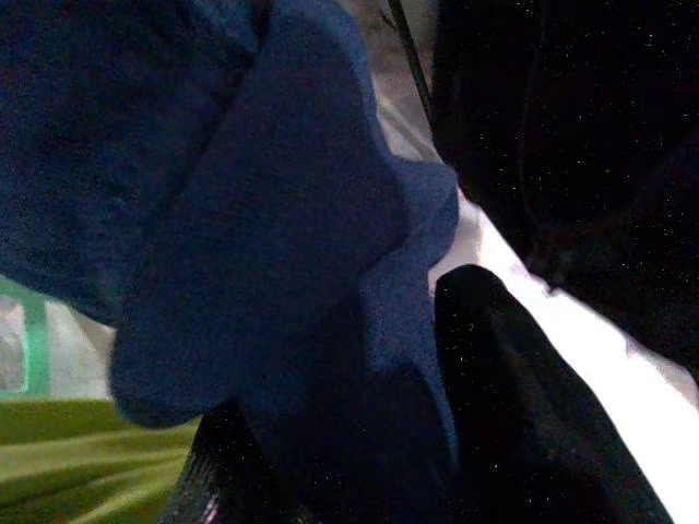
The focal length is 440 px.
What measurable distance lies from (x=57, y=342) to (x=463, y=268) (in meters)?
1.058

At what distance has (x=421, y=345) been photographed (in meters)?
0.072

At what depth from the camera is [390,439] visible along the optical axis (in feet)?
0.214

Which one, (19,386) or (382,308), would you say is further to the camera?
(19,386)

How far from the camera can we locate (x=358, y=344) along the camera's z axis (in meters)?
0.069

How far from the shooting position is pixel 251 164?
0.067 m

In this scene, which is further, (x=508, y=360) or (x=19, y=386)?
(x=19, y=386)

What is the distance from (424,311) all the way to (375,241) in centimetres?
1.5

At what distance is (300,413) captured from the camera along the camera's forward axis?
6.5cm

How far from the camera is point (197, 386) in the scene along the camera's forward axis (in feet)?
0.208

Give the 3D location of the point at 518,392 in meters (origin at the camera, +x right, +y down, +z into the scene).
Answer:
(0.023, 0.019, 0.062)

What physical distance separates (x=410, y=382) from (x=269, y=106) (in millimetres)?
49

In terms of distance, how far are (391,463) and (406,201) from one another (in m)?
0.044

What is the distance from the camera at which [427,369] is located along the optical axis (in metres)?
0.070

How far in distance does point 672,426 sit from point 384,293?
29.72 inches

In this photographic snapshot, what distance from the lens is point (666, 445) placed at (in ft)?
2.047

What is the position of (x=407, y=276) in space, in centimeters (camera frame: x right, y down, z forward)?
(1.0, 0.3, 7.7)

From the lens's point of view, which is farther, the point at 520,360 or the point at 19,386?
the point at 19,386

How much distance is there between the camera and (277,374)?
66mm

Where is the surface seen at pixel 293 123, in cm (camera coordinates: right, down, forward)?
(-0.9, -2.1, 7.0)
